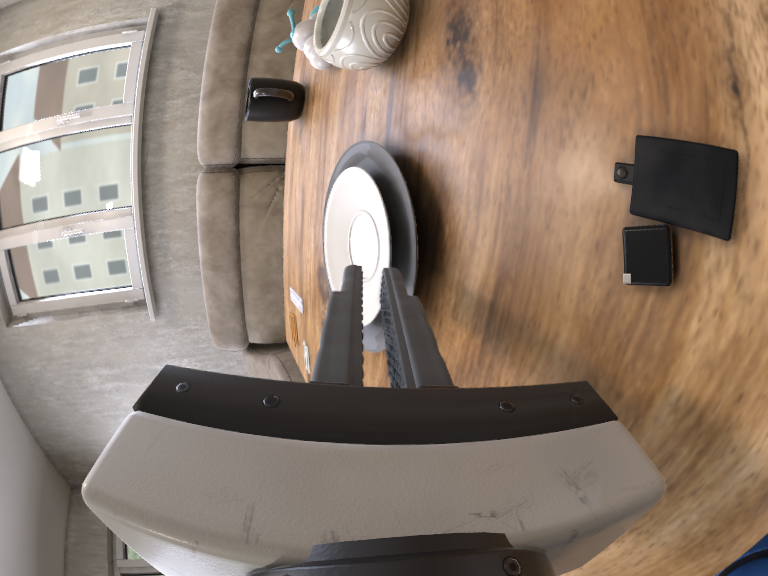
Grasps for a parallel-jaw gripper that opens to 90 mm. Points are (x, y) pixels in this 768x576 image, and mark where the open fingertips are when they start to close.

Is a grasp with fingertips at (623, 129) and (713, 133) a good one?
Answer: No

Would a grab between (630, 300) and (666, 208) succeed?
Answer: No

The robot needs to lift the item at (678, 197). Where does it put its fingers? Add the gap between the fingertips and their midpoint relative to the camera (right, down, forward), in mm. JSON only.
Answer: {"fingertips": [[623, 307], [709, 115]], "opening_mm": 90, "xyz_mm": [112, -28, 84]}

